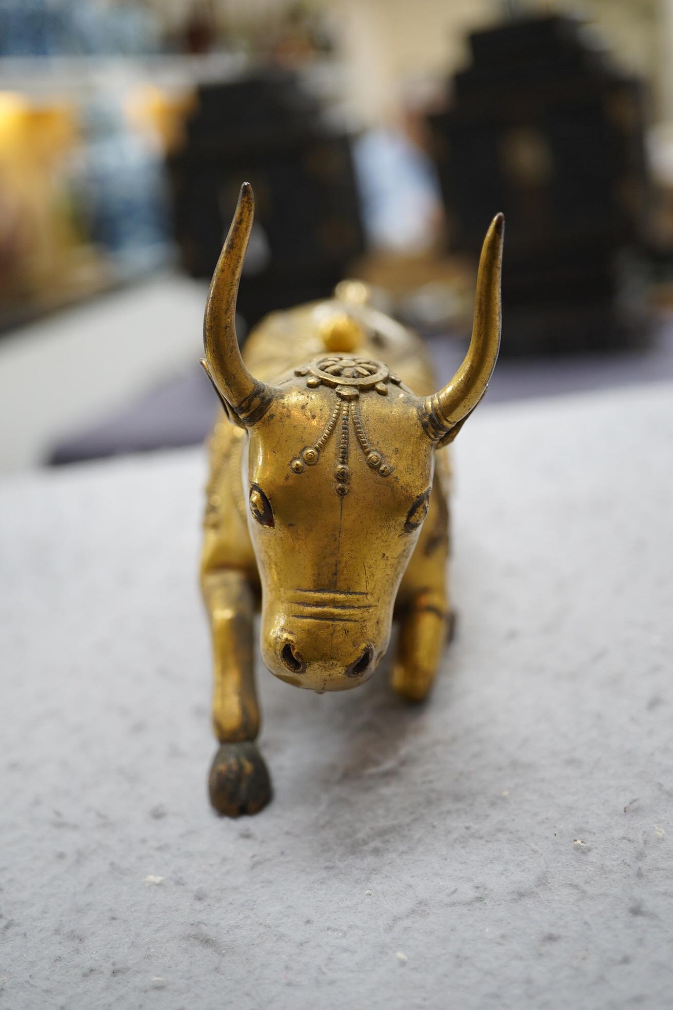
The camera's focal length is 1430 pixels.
the blurred dark wooden shrine at x=551, y=183_width: 0.24 m
the blurred dark wooden shrine at x=551, y=183 distance from viewpoint: 1.70 m
